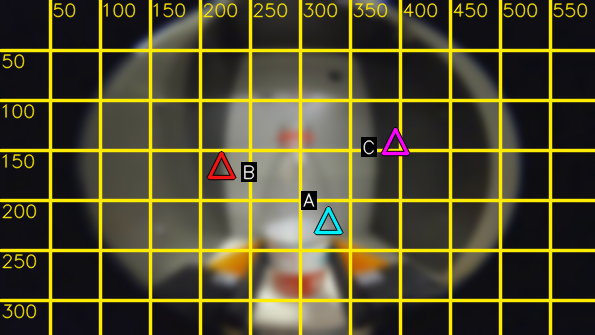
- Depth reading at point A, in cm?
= 11.3
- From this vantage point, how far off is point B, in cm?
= 28.8
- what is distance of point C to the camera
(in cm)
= 23.2
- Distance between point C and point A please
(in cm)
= 22.8
